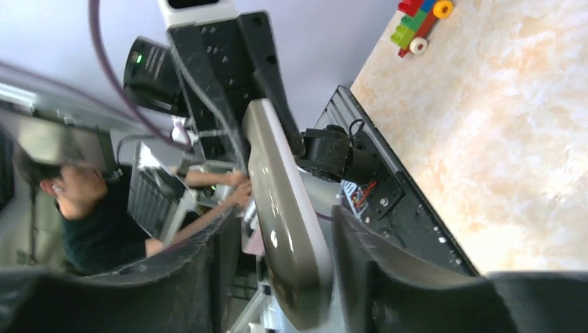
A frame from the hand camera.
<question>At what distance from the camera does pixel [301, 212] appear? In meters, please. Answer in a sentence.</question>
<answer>From the viewpoint of this photo, pixel [301, 212] is 0.115 meters away.</answer>
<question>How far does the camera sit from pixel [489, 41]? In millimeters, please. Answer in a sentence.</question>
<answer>Pixel [489, 41] sits 409 millimeters from the camera.</answer>
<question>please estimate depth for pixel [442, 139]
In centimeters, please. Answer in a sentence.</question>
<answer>Relative to the camera, pixel [442, 139] sits at a depth of 44.1 centimeters.</answer>
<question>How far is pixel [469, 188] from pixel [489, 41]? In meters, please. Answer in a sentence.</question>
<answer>A string stretched from pixel [469, 188] to pixel [489, 41] would measure 0.208 meters.</answer>
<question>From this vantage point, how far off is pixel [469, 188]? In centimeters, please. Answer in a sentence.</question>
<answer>Seen from the camera, pixel [469, 188] lies at a depth of 38.2 centimeters.</answer>
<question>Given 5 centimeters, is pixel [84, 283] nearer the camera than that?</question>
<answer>Yes</answer>
